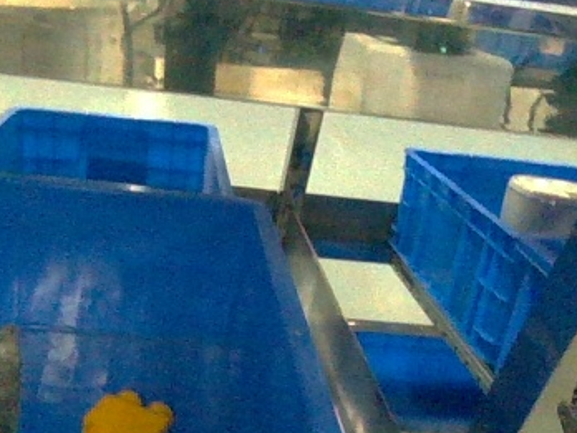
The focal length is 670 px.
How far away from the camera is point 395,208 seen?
1178 millimetres

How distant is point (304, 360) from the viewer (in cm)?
43.3

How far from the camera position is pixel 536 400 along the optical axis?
13.75 inches

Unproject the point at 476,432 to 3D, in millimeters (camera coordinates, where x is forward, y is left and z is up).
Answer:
(396, -110, -127)

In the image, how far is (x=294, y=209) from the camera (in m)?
1.137

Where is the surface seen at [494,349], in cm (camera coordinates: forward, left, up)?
(79.4, -23.8, -15.5)

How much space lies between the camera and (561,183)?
1107 millimetres

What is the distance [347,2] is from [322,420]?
9.55 inches

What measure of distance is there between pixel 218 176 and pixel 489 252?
0.342 metres

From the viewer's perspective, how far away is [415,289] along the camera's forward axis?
1093 mm

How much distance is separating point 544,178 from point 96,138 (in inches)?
28.72

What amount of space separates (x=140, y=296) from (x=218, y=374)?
0.117 meters

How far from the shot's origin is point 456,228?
3.084ft

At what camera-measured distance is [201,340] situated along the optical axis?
0.719 metres
